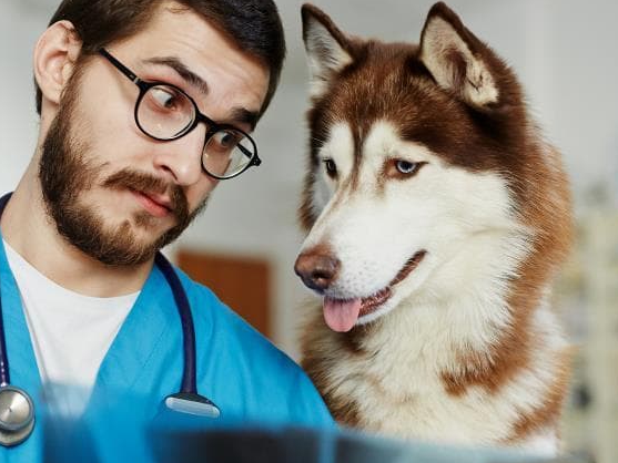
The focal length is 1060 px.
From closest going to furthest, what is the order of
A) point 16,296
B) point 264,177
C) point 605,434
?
point 16,296 → point 605,434 → point 264,177

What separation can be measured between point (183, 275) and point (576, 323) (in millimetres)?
3553

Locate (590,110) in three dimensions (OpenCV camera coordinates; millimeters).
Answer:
(1299, -560, 4884)

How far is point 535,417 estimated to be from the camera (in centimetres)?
115

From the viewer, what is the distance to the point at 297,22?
1.31 metres

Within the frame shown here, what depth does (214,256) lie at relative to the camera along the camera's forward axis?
6021 mm

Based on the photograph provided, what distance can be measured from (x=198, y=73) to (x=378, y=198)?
10.3 inches

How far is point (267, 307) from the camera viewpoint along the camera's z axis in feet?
20.6

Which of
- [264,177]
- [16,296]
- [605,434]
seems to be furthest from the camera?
[264,177]

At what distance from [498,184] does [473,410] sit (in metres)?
0.27

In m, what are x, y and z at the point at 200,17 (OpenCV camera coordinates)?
(-0.11, -0.23, 1.14)

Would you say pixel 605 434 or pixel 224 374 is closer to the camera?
pixel 224 374

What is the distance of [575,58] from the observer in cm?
501

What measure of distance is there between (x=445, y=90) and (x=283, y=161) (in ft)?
7.45

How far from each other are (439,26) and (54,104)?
0.44m

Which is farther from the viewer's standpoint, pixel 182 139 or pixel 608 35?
pixel 608 35

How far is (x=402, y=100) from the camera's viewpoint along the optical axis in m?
1.26

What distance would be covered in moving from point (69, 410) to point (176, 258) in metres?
5.25

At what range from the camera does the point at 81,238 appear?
1.13 meters

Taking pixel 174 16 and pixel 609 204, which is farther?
pixel 609 204

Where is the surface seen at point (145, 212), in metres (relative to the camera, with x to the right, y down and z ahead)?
(-0.17, -0.02, 1.12)

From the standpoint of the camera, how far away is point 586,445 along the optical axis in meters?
4.54

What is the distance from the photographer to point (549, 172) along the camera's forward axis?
127 cm
